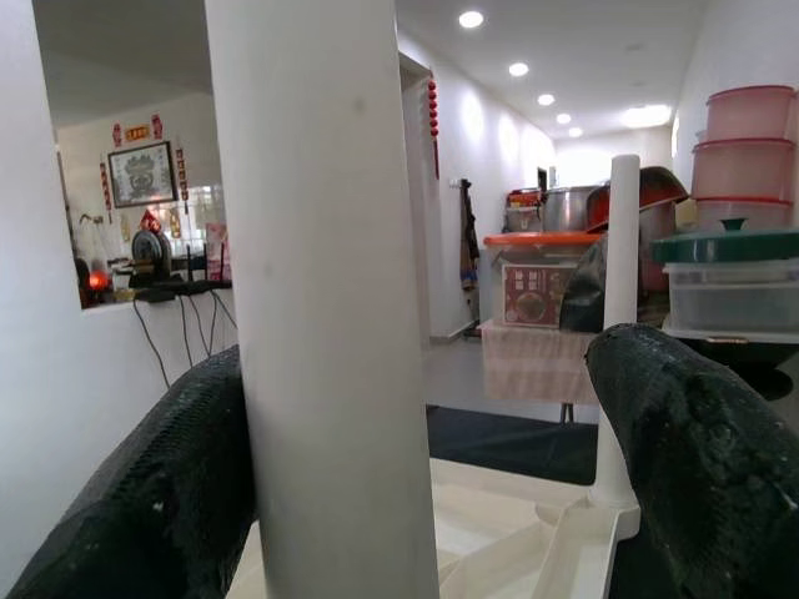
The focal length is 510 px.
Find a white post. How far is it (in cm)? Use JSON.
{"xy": [306, 71], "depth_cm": 6.8}
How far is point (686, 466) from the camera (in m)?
0.07
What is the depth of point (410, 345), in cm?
7.8
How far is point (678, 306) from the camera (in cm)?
101.5
